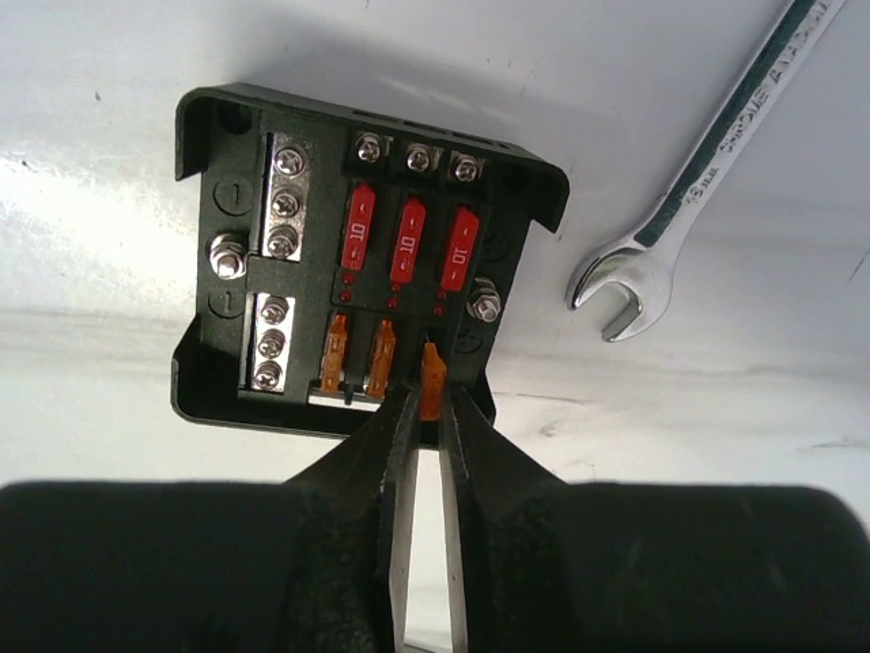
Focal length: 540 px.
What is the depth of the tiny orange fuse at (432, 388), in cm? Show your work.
Actual size ≈ 2.1 cm
Edges: (432, 421), (434, 345)
Apparent size = √((434 − 432)² + (421 − 345)²) = 76 px
Depth = focal length × actual size ÷ apparent size = 540 × 2.1 ÷ 76 = 14.9 cm
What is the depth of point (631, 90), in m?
0.147
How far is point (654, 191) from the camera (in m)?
0.161
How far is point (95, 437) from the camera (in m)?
0.178
